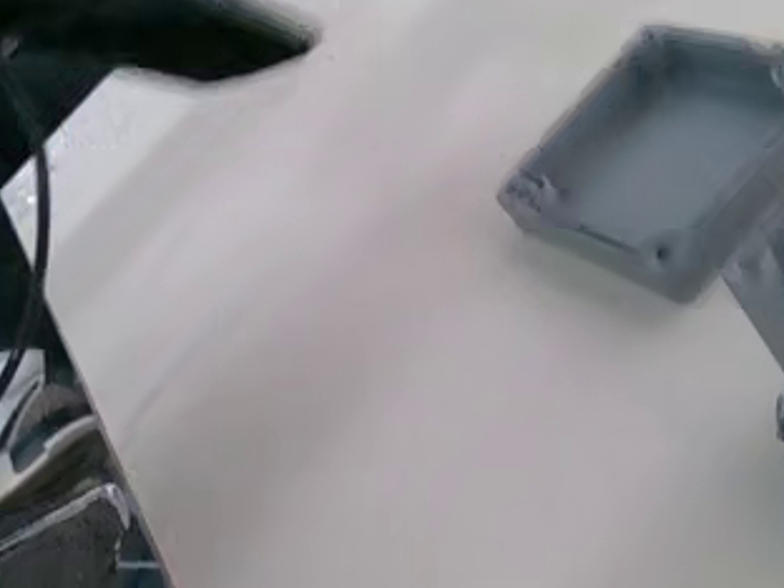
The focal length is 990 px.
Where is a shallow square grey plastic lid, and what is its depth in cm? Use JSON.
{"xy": [699, 129], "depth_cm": 28.4}
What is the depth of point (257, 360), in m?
0.348
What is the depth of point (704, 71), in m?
0.293
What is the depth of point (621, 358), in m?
0.252
